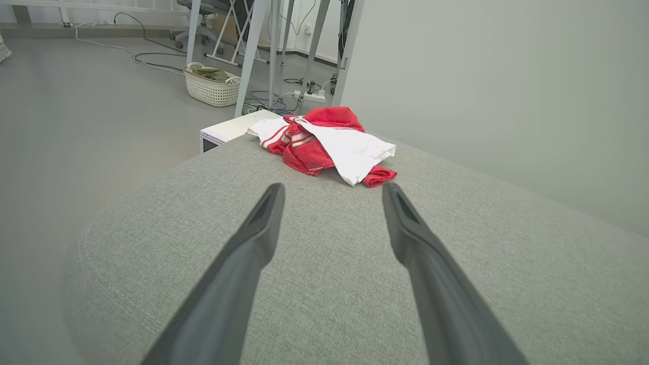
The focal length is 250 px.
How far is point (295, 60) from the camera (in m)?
2.819
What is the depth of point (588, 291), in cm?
26.1
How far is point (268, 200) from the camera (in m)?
0.093
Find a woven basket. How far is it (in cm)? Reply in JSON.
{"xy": [211, 86], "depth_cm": 130.4}
